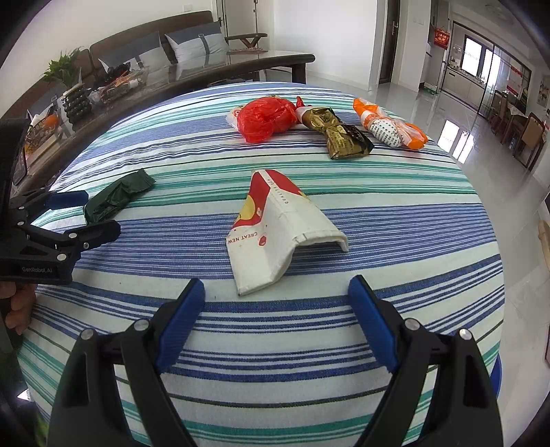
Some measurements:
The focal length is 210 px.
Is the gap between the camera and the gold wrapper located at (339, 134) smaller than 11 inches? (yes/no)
Yes.
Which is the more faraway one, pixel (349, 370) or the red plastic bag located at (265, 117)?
The red plastic bag located at (265, 117) is the more distant one.
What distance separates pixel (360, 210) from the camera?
About 156 millimeters from the camera.
